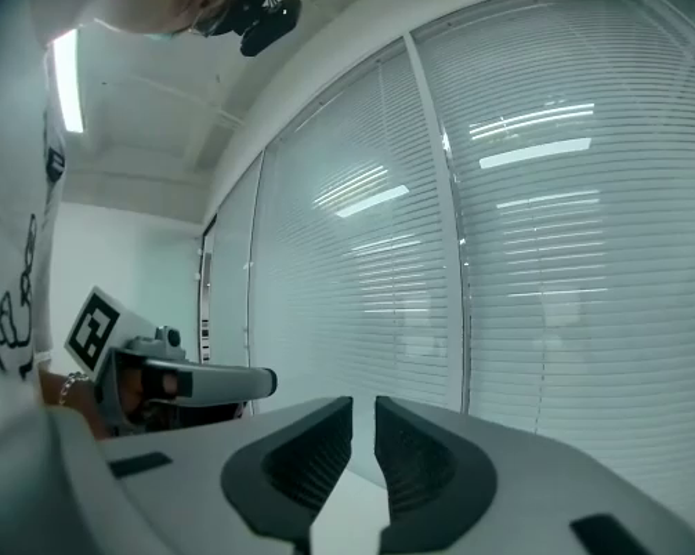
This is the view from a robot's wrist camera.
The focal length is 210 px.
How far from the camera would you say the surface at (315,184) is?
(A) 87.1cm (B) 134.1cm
A
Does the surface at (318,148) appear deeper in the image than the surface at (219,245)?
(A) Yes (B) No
B
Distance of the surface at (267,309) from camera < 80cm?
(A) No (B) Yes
A
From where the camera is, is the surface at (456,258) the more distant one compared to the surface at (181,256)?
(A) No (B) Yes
A
